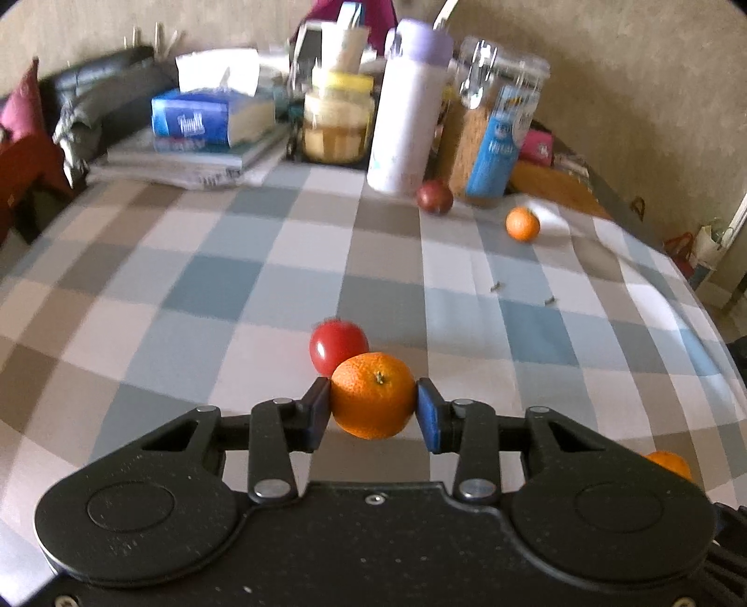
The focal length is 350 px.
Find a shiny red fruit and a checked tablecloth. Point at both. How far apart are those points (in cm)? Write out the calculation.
Shiny red fruit: at (337, 346), depth ≈ 19.1 cm
Checked tablecloth: at (210, 288), depth ≈ 24.1 cm
Offset across the image ≈ 10.9 cm
Depth offset = 24.1 - 19.1 = 5.0 cm
Total distance = √(offset across the image² + depth offset²) = √(10.9² + 5.0²) = 12.0 cm
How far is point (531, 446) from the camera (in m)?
0.082
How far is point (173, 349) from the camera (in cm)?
19.9
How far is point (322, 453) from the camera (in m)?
0.173
